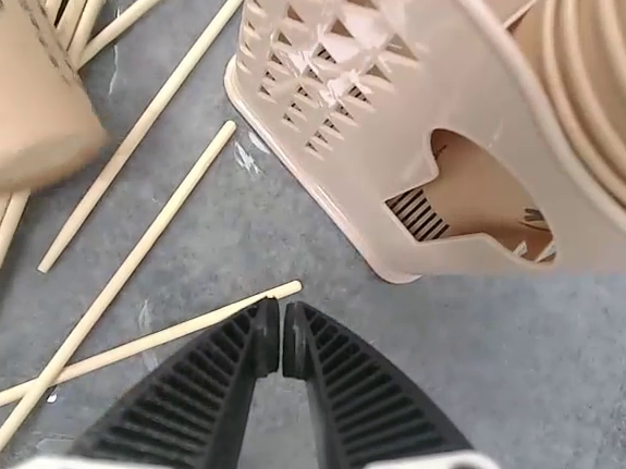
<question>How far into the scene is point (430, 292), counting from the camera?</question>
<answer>Around 26.0 centimetres</answer>
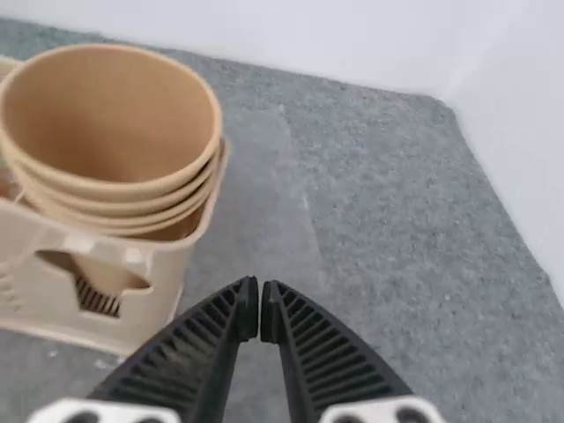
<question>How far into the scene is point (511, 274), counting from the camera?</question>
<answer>Around 44.3 centimetres</answer>
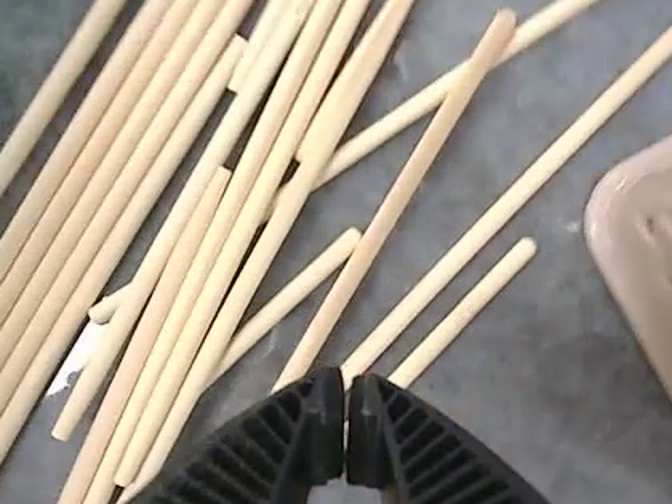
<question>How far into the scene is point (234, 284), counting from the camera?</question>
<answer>Around 19.9 centimetres</answer>
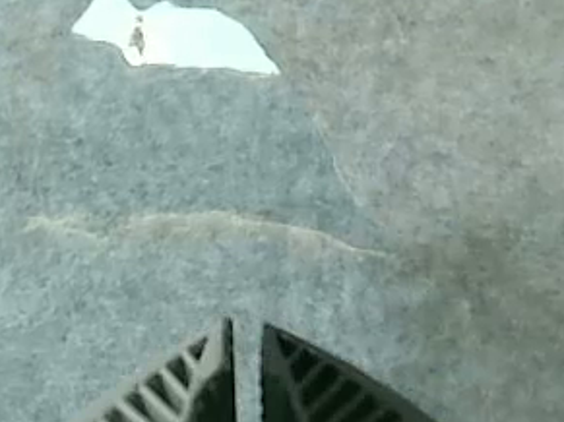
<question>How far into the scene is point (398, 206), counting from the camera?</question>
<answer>Around 17.5 centimetres</answer>
